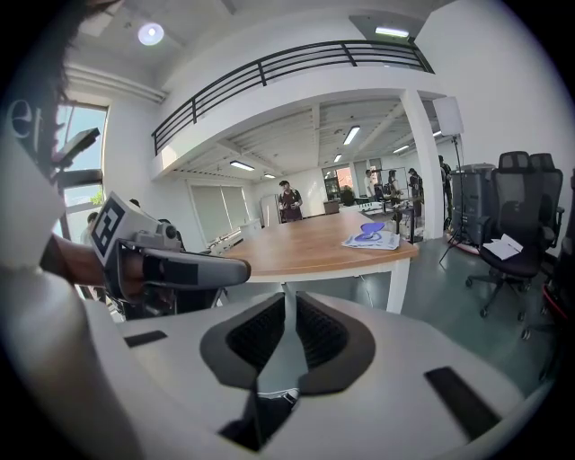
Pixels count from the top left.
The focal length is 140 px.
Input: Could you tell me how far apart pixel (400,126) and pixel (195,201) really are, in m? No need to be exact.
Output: 7.01
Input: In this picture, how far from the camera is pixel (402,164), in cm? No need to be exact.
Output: 423
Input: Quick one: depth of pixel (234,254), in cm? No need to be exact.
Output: 81
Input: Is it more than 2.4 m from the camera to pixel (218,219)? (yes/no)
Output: yes
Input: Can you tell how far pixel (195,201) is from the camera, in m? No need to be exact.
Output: 3.98
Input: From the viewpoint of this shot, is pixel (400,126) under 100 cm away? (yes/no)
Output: no
